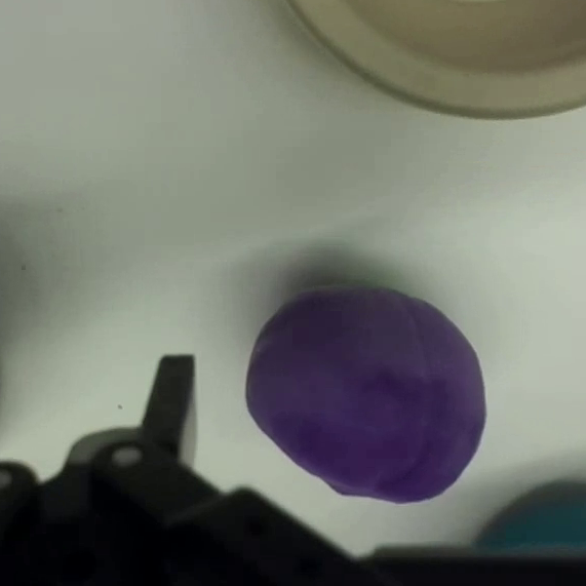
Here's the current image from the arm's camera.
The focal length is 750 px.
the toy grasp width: 75 mm
